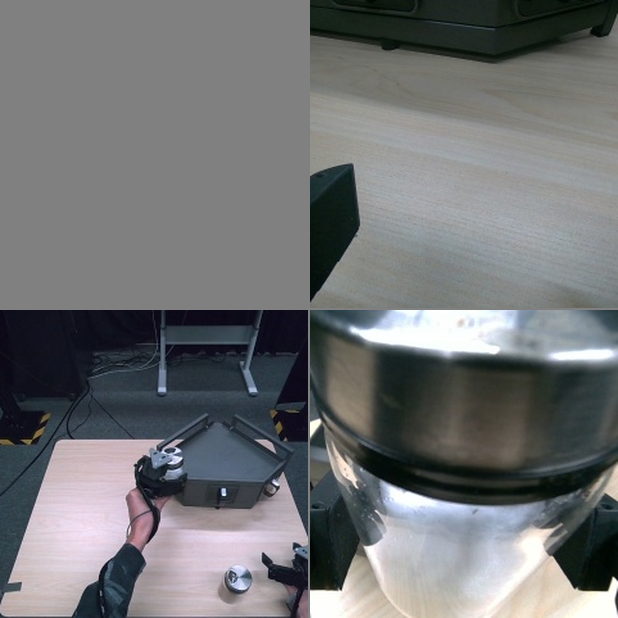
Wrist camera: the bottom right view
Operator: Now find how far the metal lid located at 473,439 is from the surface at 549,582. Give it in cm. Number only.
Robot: 29.3
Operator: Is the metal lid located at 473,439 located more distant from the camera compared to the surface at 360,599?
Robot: No
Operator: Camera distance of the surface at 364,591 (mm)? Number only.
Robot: 258
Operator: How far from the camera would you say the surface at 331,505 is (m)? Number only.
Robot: 0.071
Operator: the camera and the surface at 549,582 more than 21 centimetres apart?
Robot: Yes
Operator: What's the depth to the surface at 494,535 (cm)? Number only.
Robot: 5.7
